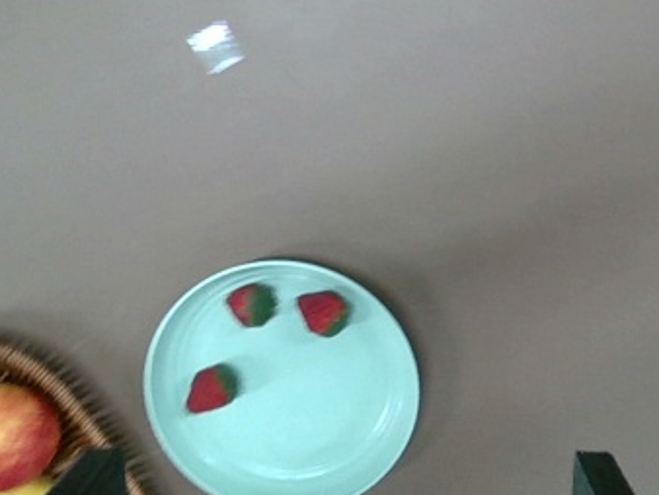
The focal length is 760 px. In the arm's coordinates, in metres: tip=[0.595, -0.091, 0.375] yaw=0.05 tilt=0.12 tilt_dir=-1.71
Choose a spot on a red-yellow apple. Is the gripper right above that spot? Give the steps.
Red-yellow apple: pixel (2, 435)
Where the gripper would land: (398, 158)
Error right in the picture ≈ -0.271 m
Error up in the picture ≈ -0.176 m
Picture right, in the arm's axes = (cos(yaw), sin(yaw)) = (cos(0.05), sin(0.05)) = (0.999, 0.050)
Picture up, in the arm's axes = (-sin(yaw), cos(yaw)) = (-0.050, 0.999)
Move = error right × picture right + error up × picture up = -0.271 × (0.999, 0.050) + (-0.176) × (-0.050, 0.999) = (-0.262, -0.189) m
Target = tip + move = (0.595, -0.091) + (-0.262, -0.189) = (0.333, -0.280) m
Length of the move = √((-0.262)² + (-0.189)²) = 0.323 m
Lined up (within 0.02 m)? 0.323 ≥ 0.02, so no
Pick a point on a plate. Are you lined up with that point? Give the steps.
Plate: pixel (334, 427)
Where the gripper would land: (398, 158)
Error right in the picture ≈ -0.051 m
Error up in the picture ≈ -0.204 m
Picture right, in the arm's axes = (cos(yaw), sin(yaw)) = (cos(0.05), sin(0.05)) = (0.999, 0.050)
Picture up, in the arm's axes = (-sin(yaw), cos(yaw)) = (-0.050, 0.999)
Move = error right × picture right + error up × picture up = -0.051 × (0.999, 0.050) + (-0.204) × (-0.050, 0.999) = (-0.041, -0.206) m
Target = tip + move = (0.595, -0.091) + (-0.041, -0.206) = (0.554, -0.297) m
Length of the move = √((-0.041)² + (-0.206)²) = 0.210 m
Lined up (within 0.02 m)? 0.210 ≥ 0.02, so no
